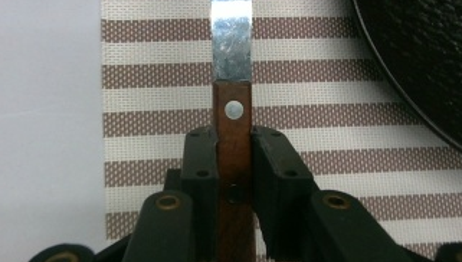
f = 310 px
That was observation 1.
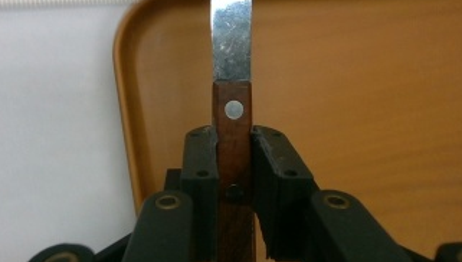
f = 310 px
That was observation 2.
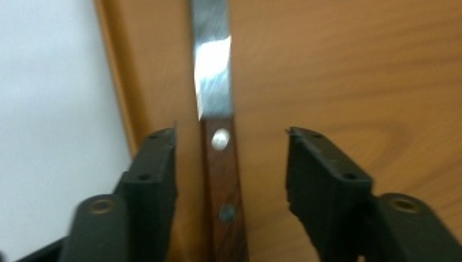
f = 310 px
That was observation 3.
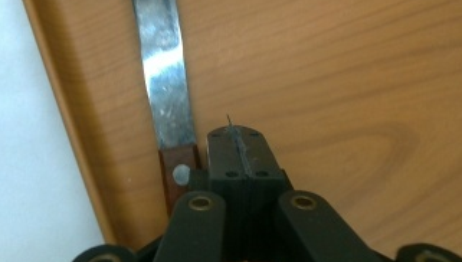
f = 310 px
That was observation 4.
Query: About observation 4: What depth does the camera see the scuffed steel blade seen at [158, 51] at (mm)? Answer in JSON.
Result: {"estimate_mm": 110}
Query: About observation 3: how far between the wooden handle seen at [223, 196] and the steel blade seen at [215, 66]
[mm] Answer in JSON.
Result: {"estimate_mm": 53}
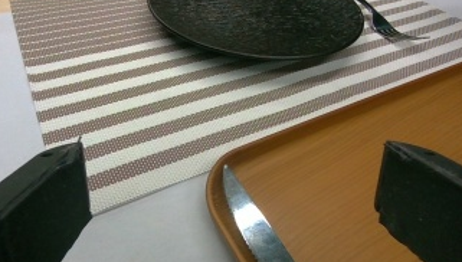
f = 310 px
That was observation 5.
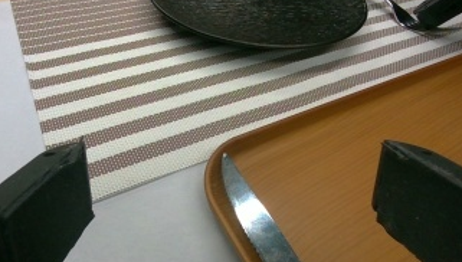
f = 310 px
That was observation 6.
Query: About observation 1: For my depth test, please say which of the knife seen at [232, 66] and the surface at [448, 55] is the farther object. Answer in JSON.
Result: {"estimate": "surface at [448, 55]"}
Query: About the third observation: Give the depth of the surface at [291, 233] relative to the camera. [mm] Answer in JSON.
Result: {"estimate_mm": 131}
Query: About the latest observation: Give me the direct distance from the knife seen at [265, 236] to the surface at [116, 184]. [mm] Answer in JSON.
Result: {"estimate_mm": 82}
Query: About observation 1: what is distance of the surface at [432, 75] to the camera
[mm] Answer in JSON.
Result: {"estimate_mm": 150}
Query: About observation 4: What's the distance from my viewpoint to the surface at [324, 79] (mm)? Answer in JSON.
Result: {"estimate_mm": 124}
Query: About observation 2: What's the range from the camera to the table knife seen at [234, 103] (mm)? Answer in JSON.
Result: {"estimate_mm": 92}
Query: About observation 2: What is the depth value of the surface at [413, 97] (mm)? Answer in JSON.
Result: {"estimate_mm": 189}
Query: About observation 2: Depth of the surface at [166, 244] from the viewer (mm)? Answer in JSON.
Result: {"estimate_mm": 54}
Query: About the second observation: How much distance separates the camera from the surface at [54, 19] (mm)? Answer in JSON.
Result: {"estimate_mm": 137}
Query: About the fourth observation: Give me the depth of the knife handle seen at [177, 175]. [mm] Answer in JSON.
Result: {"estimate_mm": 101}
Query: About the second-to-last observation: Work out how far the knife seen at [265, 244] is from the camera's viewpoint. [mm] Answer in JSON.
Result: {"estimate_mm": 151}
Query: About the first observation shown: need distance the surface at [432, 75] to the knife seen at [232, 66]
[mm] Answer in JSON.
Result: {"estimate_mm": 108}
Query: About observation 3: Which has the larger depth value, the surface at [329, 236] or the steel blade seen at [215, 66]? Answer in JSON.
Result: {"estimate": "steel blade seen at [215, 66]"}
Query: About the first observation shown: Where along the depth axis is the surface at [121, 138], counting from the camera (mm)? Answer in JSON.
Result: {"estimate_mm": 142}
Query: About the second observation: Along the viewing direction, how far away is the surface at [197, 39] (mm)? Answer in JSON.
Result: {"estimate_mm": 152}
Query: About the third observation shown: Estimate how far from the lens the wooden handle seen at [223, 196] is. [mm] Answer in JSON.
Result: {"estimate_mm": 119}
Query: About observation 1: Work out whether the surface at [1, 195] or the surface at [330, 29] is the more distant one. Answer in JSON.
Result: {"estimate": "surface at [330, 29]"}
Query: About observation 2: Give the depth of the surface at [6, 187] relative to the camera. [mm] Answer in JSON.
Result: {"estimate_mm": 120}
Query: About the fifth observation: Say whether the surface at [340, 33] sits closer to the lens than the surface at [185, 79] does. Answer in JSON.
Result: {"estimate": false}
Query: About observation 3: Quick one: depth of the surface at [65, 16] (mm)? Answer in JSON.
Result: {"estimate_mm": 128}
